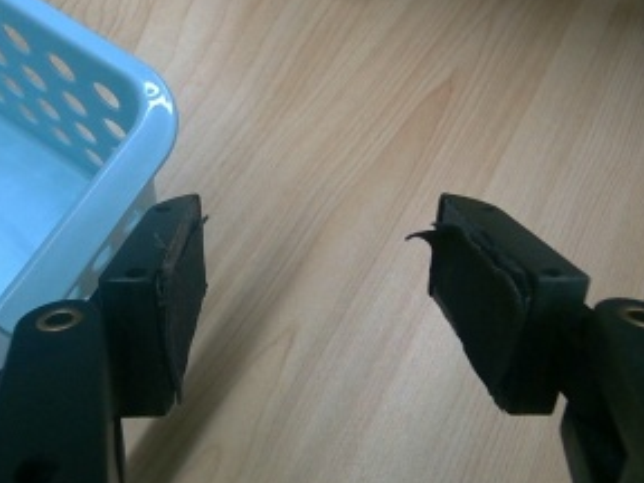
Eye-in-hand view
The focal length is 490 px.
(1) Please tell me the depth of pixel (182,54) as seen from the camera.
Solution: 0.212m.
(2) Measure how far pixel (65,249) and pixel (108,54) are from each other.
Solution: 0.049m.
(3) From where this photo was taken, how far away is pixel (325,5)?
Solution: 0.239m.
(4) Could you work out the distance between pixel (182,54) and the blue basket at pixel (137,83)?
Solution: 0.114m.
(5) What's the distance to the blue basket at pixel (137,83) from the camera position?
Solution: 0.111m.
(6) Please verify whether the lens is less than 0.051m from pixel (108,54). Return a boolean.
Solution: False
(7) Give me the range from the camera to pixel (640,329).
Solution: 0.073m.
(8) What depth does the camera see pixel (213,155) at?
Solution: 0.199m.
